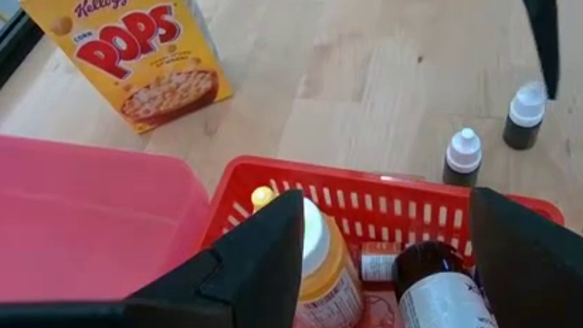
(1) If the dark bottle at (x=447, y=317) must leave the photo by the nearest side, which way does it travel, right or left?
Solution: right
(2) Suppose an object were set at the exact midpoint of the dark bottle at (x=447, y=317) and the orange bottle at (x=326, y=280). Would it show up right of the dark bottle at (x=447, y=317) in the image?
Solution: no
